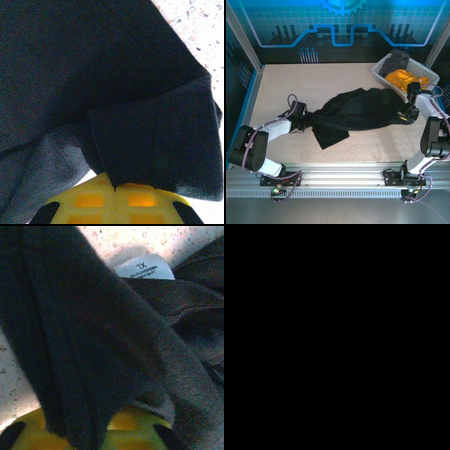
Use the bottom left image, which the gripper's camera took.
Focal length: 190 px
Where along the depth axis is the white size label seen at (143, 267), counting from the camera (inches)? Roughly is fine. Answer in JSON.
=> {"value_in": 4}
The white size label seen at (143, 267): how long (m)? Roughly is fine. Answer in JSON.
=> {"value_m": 0.03}
